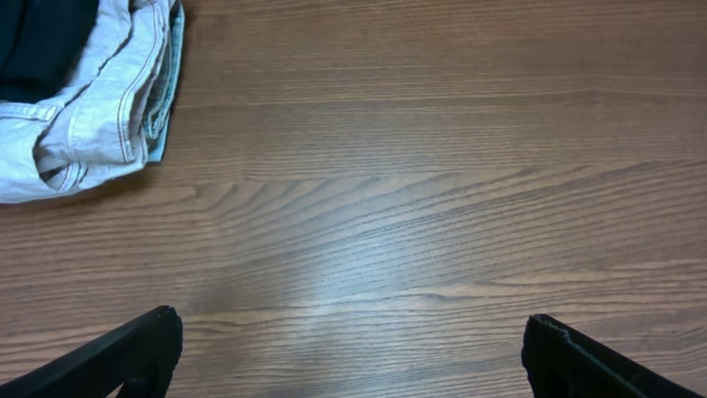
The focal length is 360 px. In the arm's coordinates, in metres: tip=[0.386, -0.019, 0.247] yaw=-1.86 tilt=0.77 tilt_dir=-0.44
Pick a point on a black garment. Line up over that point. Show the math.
Black garment: at (45, 25)
Where the gripper would land: (313, 316)
Gap right in the image ≈ -0.212 m
Gap up in the image ≈ 0.206 m
Image right, in the arm's axes = (cos(yaw), sin(yaw)) = (cos(-1.86), sin(-1.86)) = (-0.285, -0.958)
Image up, in the arm's axes = (-sin(yaw), cos(yaw)) = (0.958, -0.285)
Move = gap right × image right + gap up × image up = -0.212 × (-0.285, -0.958) + 0.206 × (0.958, -0.285) = (0.258, 0.144) m
Goal = tip + move = (0.386, -0.019) + (0.258, 0.144) = (0.644, 0.125) m
Length of the move = √(0.258² + 0.144²) = 0.295 m
Lined up before moving (within 0.02 m)? 0.295 ≥ 0.02, so no
